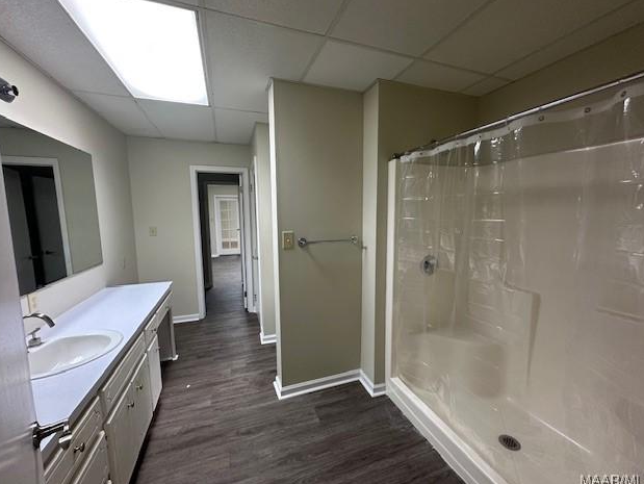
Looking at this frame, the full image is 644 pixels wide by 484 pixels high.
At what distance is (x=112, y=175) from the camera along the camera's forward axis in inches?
103

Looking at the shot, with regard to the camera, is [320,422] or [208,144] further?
[208,144]

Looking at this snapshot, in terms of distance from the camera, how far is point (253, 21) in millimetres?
1264

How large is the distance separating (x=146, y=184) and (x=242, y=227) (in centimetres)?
123

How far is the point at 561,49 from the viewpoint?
1.48 m

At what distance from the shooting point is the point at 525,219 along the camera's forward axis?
1.56 m

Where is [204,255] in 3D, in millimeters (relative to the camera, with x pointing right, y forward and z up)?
(-2049, 4649, -238)

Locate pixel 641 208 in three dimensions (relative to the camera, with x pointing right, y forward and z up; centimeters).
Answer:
(127, 105, 13)

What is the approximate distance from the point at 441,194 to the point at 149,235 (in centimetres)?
322

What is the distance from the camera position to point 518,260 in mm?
1503

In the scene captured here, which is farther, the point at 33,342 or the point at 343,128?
the point at 343,128

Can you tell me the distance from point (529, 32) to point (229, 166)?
3.01 m

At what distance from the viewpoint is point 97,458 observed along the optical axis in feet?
3.51

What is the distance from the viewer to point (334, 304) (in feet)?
6.87

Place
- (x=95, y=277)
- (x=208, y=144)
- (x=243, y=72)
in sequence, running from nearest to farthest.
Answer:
(x=243, y=72)
(x=95, y=277)
(x=208, y=144)

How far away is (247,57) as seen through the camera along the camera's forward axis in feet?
5.06

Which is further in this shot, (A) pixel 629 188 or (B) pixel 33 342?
(B) pixel 33 342

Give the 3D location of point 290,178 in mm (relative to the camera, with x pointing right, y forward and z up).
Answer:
(-219, 1886, 449)

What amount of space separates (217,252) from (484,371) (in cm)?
816

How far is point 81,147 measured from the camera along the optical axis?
2.10 m

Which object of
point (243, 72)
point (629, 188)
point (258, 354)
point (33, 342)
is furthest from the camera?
point (258, 354)

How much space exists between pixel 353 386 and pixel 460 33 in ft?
7.94

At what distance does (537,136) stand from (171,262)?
3696 mm
